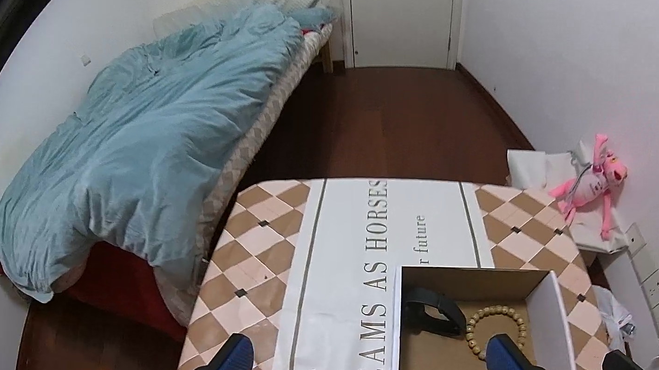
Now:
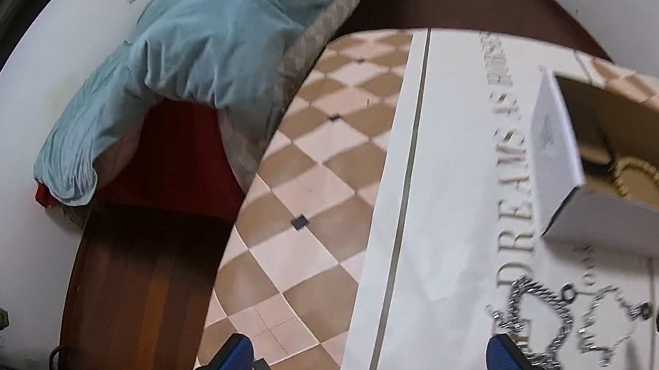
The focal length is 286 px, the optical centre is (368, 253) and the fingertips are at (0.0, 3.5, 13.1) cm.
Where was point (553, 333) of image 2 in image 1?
out of view
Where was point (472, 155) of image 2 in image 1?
[342, 330]
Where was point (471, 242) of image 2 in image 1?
out of view
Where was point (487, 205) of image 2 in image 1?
out of view
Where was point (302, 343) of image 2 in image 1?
out of view
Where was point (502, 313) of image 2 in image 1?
out of view
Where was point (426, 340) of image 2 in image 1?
out of view
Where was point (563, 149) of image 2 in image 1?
[391, 346]
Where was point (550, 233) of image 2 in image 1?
out of view
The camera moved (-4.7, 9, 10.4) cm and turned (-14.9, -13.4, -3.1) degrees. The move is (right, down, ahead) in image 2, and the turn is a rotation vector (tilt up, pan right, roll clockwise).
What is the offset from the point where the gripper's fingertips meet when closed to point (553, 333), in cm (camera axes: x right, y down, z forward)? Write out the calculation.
Same point in image 1: out of view, so can't triangulate
Depth ≈ 16.1 cm
Right of the camera ≈ 12.7 cm
Down from the camera ≈ 5.5 cm
Offset = (right, down, depth) − fingertips = (12.7, 5.5, 16.1) − (0.0, 3.5, 13.1) = (12.7, 2.0, 3.0) cm
If I closed now, would that point be between the fingertips? no
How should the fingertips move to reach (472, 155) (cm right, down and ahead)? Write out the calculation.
Same point in image 1: (342, 330)
Lens distortion: too large to triangulate
Depth ≈ 22.4 cm
Right of the camera ≈ 9.0 cm
Down from the camera ≈ -8.4 cm
Offset = (right, down, depth) − fingertips = (9.0, -8.4, 22.4) − (0.0, 3.5, 13.1) = (9.0, -11.9, 9.3) cm
If I closed now, would that point be between the fingertips? no
